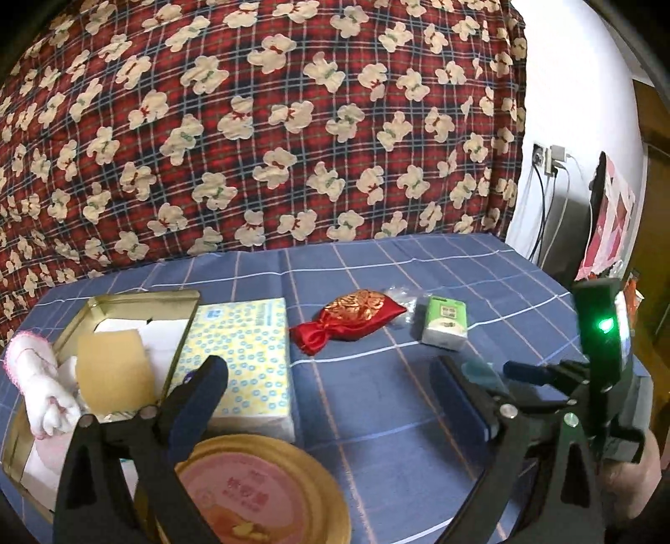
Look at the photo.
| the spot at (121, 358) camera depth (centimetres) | 14 |
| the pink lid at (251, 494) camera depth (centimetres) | 10 |
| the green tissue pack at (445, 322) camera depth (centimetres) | 26 |
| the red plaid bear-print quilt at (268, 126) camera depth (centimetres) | 35 |
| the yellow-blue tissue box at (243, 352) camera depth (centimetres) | 18 |
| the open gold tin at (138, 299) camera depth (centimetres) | 26 |
